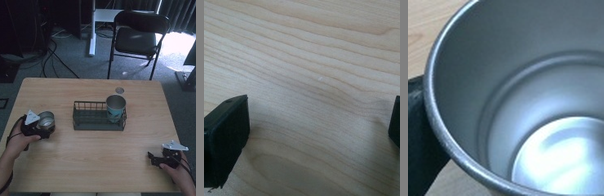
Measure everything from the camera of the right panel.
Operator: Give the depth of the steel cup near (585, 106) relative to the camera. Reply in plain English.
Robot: The camera sees the steel cup near (585, 106) at a depth of 13.1 centimetres.
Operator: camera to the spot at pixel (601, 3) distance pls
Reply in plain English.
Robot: The depth at the spot at pixel (601, 3) is 10.3 centimetres.
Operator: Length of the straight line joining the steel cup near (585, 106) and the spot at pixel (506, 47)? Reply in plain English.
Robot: The real-world distance between the steel cup near (585, 106) and the spot at pixel (506, 47) is approximately 4.5 centimetres.
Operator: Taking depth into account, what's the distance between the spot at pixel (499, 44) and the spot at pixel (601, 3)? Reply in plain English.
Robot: The Euclidean distance from the spot at pixel (499, 44) to the spot at pixel (601, 3) measures 3.7 centimetres.
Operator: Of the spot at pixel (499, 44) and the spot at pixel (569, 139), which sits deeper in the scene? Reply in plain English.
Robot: Of the spot at pixel (499, 44) and the spot at pixel (569, 139), the more remote from the camera is the spot at pixel (569, 139).
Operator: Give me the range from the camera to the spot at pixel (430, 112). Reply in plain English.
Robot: From the viewpoint of this photo, the spot at pixel (430, 112) is 7.9 centimetres away.
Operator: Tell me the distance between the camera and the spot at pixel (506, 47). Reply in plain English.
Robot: The z-distance from the camera to the spot at pixel (506, 47) is 11.0 centimetres.
